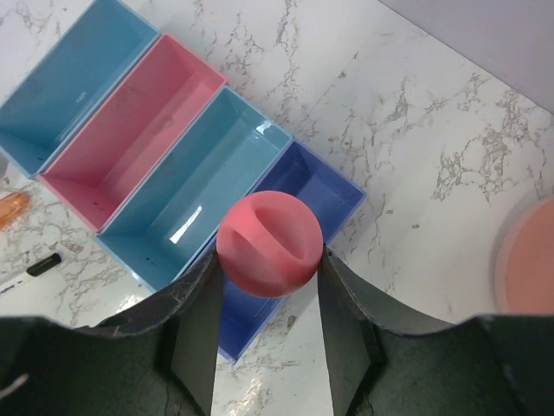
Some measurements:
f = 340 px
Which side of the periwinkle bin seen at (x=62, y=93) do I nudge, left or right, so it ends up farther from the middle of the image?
right
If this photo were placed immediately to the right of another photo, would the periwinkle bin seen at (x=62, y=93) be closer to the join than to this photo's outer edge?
yes
